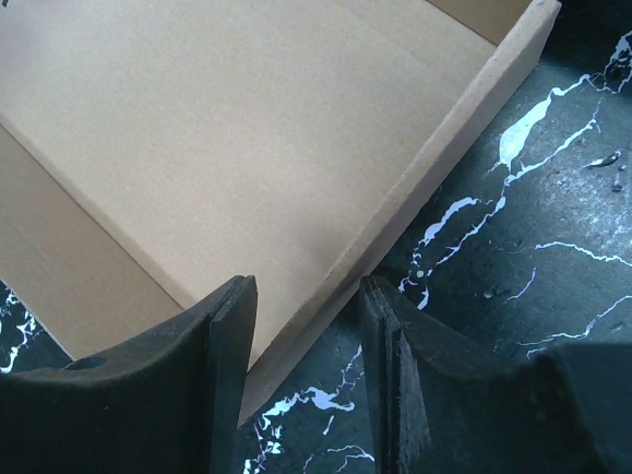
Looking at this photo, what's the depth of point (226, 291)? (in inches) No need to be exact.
Maybe 5 inches.
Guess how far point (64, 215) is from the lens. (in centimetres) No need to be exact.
23 centimetres or so.
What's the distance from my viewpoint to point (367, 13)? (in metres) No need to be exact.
Looks like 0.17 metres.
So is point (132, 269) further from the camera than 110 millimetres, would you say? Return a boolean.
True
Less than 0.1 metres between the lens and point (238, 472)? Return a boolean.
False
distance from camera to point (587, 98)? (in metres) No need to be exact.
About 0.14 metres.
